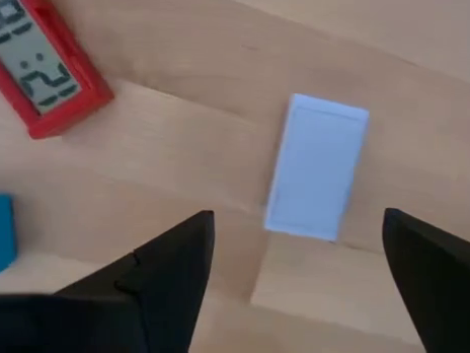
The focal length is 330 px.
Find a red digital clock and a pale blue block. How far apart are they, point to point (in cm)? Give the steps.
Red digital clock: pixel (5, 21), depth ≈ 13.1 cm
Pale blue block: pixel (325, 130), depth ≈ 14.7 cm
Difference across the image ≈ 13.7 cm
Depth difference = 14.7 - 13.1 = 1.6 cm
Straight-line distance = sqrt(difference across the image^2 + depth difference^2) = sqrt(13.7^2 + 1.6^2) = 13.8 cm
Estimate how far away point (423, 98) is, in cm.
15.6
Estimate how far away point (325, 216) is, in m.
0.153
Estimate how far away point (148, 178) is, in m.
0.158
